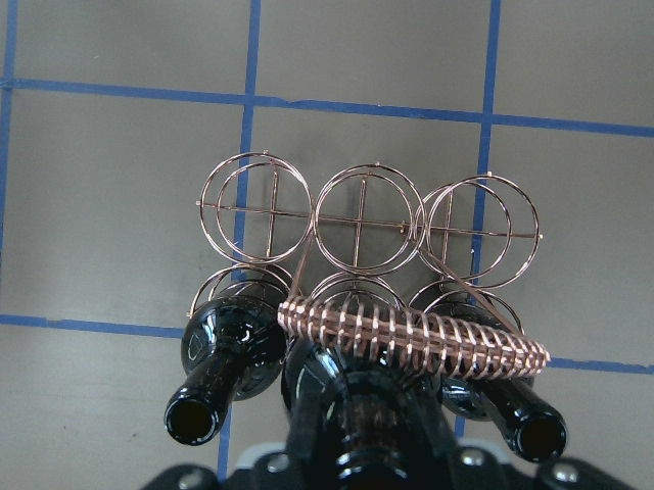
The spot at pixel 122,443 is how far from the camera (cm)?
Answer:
48.6 cm.
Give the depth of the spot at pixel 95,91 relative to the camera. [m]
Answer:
0.469 m.
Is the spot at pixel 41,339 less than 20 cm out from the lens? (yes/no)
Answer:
No.
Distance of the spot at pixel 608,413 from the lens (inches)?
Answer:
19.0 in.
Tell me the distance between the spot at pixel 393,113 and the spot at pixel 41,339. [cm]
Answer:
42.5 cm.
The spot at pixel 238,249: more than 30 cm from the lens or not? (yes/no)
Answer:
Yes.
